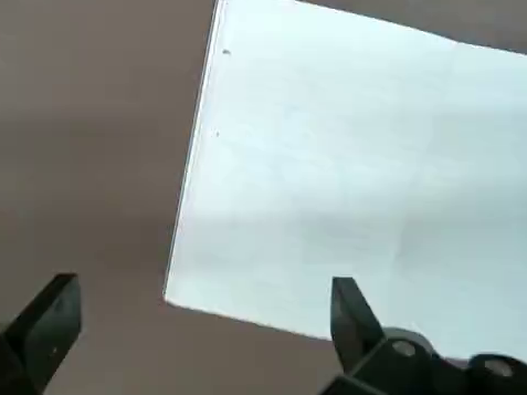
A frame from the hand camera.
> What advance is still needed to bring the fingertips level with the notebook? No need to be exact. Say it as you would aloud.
Thirteen centimetres.
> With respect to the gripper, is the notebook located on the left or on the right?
Right.
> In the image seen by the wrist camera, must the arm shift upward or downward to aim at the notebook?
Up.
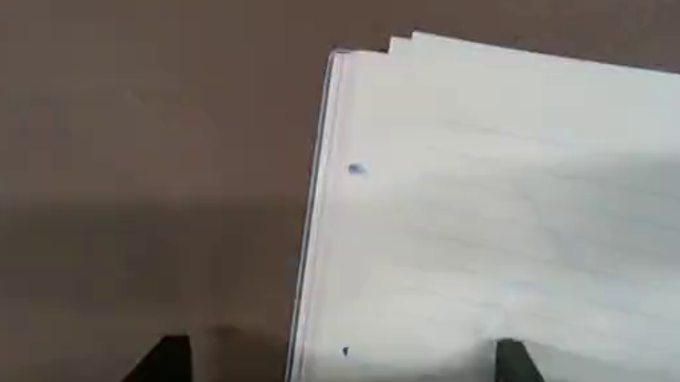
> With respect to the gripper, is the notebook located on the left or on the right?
Right.
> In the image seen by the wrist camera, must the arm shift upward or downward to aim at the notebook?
Up.
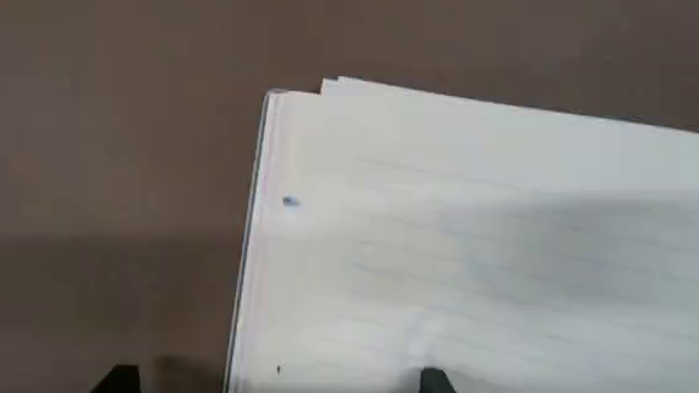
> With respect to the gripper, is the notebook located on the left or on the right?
Right.
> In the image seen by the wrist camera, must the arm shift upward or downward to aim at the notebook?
Up.
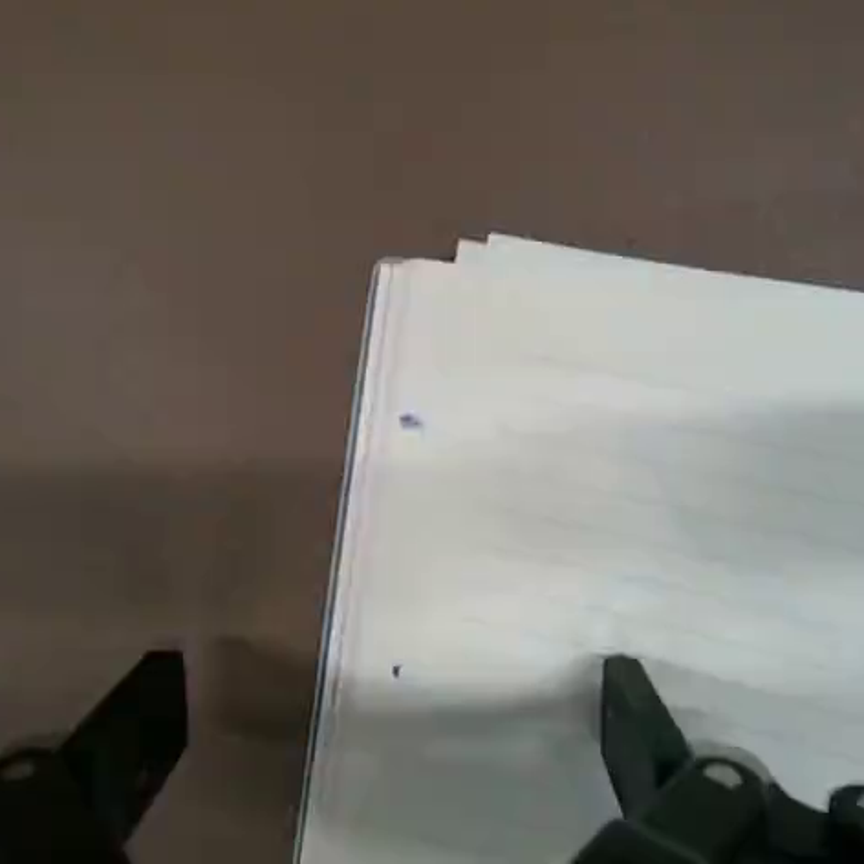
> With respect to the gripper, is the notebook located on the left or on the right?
Right.
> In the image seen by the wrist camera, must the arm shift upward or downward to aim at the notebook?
Up.
